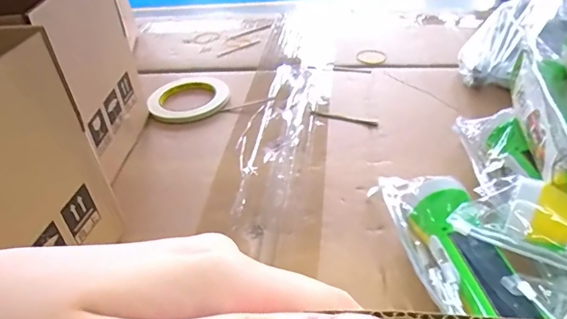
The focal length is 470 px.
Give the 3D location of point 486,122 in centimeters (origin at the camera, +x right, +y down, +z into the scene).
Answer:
(20.7, -3.8, 47.6)

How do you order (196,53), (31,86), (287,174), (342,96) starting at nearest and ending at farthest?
1. (31,86)
2. (287,174)
3. (342,96)
4. (196,53)

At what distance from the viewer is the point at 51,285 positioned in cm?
11.8

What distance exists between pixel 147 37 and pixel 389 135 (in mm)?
534

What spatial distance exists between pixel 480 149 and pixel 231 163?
263 mm

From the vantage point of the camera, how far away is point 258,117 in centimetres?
59.9

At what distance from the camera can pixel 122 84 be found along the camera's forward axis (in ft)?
1.813

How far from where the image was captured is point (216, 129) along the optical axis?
1.942ft

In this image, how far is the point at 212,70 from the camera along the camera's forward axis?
73.9 centimetres

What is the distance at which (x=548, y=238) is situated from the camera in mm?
322

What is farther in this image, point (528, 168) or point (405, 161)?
point (405, 161)

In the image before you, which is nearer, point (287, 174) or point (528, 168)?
point (528, 168)

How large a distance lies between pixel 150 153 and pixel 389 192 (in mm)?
299

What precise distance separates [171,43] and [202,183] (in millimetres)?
440

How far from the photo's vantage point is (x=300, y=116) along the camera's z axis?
0.585m

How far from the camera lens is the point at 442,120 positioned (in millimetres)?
566

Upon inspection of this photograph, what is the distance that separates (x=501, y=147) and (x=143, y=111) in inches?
16.74

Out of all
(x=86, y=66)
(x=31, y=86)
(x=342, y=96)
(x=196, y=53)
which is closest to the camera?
(x=31, y=86)

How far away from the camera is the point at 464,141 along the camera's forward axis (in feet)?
1.589

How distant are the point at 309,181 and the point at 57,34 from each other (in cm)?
29.5

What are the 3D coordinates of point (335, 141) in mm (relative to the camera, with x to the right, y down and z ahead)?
(60, -20, 535)

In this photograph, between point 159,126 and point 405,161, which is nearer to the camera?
point 405,161

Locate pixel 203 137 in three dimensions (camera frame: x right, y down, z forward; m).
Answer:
(-0.098, -0.027, 0.571)
